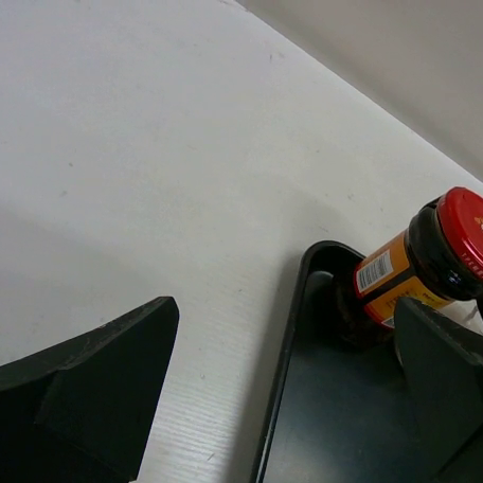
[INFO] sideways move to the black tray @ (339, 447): 34 millimeters right
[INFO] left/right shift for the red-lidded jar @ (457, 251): 95 millimeters right
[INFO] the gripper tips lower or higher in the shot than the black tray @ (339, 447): higher
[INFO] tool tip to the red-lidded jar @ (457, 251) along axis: 70 millimeters
